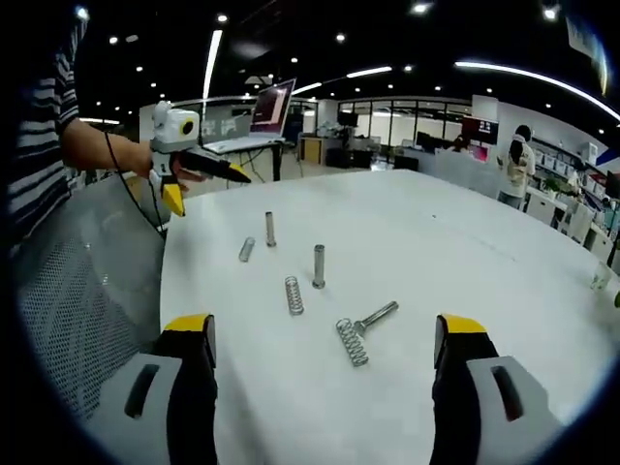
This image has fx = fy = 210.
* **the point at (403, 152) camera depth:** 180.1 inches
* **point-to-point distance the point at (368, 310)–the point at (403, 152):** 206.2 inches
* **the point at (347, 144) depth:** 193.7 inches
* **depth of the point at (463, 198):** 26.6 inches
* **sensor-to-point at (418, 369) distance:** 5.6 inches
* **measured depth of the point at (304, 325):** 7.7 inches
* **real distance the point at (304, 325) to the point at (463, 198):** 31.7 inches
